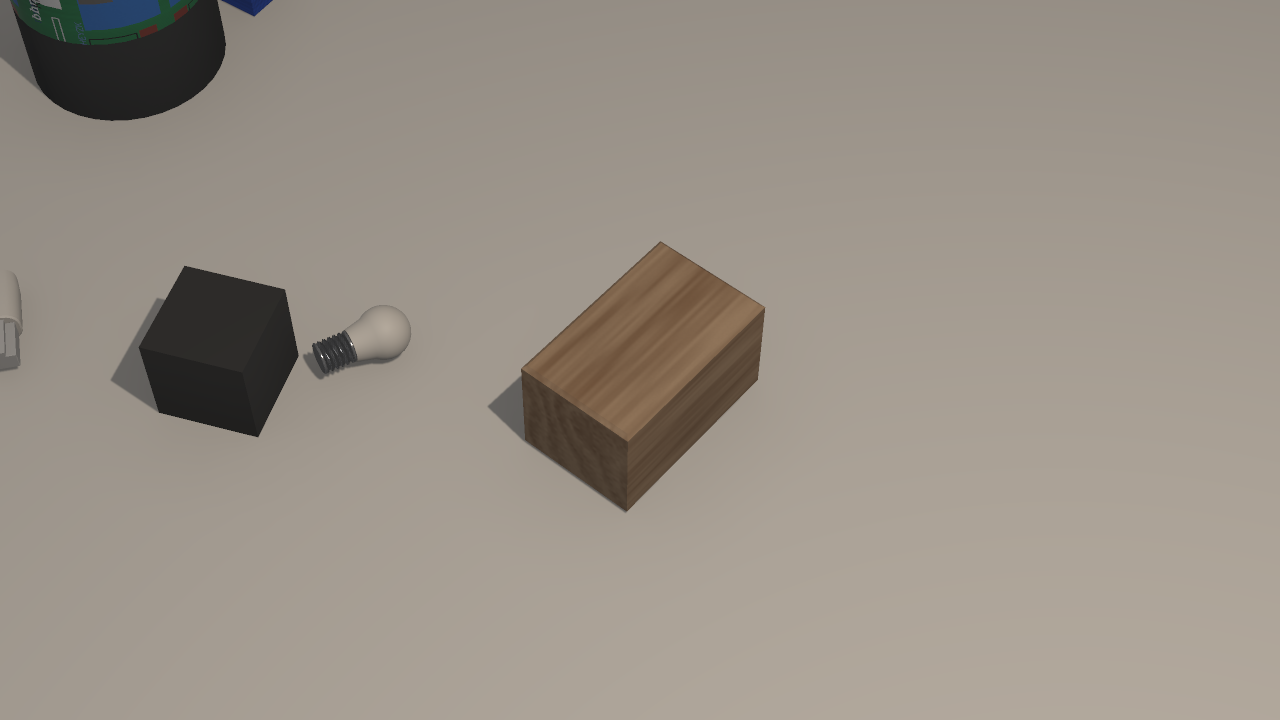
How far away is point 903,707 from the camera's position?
23.85 inches

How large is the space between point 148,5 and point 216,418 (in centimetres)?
16.4

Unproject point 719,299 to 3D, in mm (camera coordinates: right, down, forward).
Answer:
(26, -20, 648)

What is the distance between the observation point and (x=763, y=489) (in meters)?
0.655

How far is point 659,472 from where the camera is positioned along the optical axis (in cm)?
65.2

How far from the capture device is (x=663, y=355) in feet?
2.080

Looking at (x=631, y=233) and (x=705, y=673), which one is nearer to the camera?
(x=705, y=673)

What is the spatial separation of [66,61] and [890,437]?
13.31 inches

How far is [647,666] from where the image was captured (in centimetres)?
61.3

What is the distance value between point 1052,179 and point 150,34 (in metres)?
0.344

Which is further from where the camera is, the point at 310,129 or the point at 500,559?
the point at 310,129

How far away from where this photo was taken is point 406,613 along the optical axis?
2.046ft

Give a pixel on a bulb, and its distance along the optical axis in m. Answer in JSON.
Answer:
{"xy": [366, 339], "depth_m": 0.672}

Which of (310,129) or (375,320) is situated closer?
(375,320)

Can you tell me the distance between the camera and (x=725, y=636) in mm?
620

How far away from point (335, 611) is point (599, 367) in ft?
0.378

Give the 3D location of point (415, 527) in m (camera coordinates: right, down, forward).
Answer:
(-0.074, 0.055, 0.644)

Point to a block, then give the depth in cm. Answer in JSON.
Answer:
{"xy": [642, 374], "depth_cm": 62.9}

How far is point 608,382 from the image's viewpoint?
24.68 inches
